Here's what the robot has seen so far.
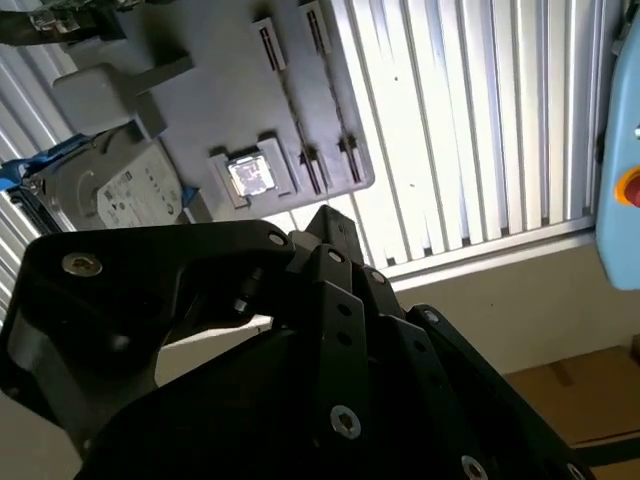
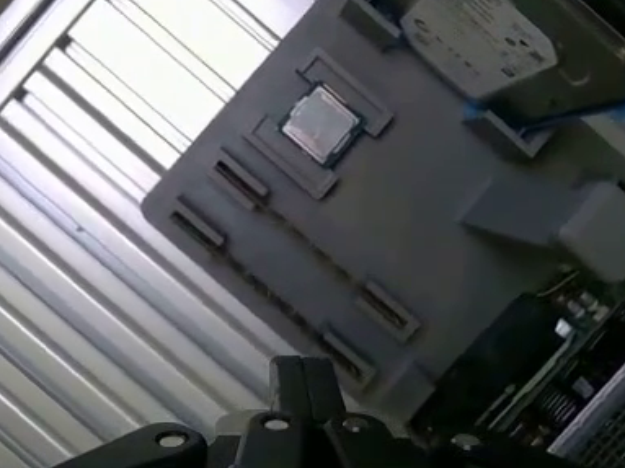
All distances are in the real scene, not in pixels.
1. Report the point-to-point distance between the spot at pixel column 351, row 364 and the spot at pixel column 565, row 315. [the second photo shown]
approximately 4.6 inches
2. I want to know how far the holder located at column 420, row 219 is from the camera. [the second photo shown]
approximately 14.7 inches
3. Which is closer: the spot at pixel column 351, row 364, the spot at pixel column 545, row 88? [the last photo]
the spot at pixel column 545, row 88
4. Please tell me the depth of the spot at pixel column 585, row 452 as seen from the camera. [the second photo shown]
approximately 12.8 inches
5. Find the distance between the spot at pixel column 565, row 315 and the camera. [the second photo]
approximately 12.6 inches
